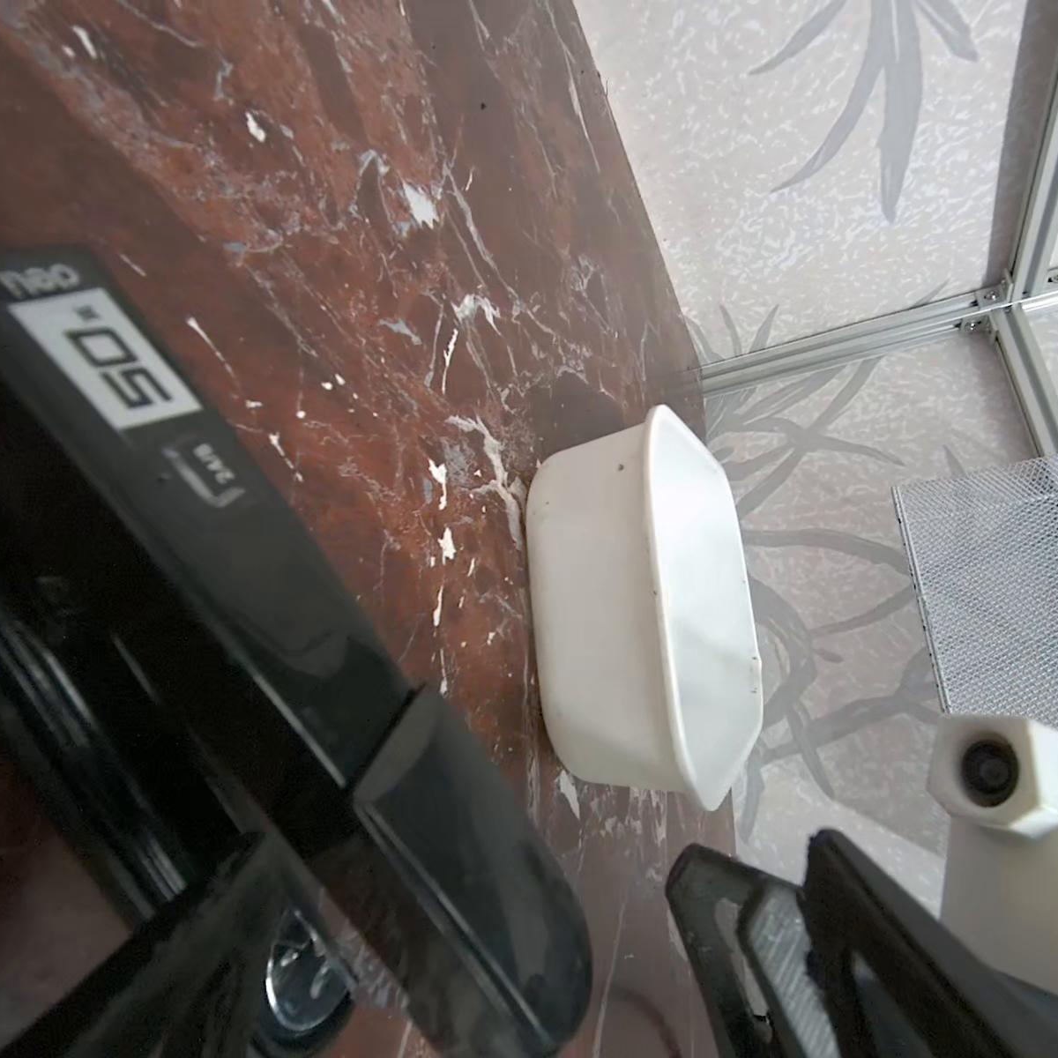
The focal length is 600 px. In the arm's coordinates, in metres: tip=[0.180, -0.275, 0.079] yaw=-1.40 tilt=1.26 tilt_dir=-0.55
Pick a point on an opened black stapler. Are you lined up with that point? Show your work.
Opened black stapler: at (135, 549)
Spot straight below the gripper: (477, 864)
Gap right in the picture ~ -0.047 m
Gap up in the picture ~ 0.043 m
Picture right, in the arm's axes = (cos(yaw), sin(yaw)) = (cos(-1.40), sin(-1.40)) = (0.170, -0.985)
Picture up, in the arm's axes = (-sin(yaw), cos(yaw)) = (0.985, 0.170)
Move = gap right * picture right + gap up * picture up = -0.047 * (0.170, -0.985) + 0.043 * (0.985, 0.170) = (0.034, 0.054) m
Goal = tip + move = (0.180, -0.275) + (0.034, 0.054) = (0.214, -0.221) m
Distance to move = sqrt(0.034**2 + 0.054**2) = 0.064 m
Lined up (within 0.02 m)? 0.064 >= 0.02, so no
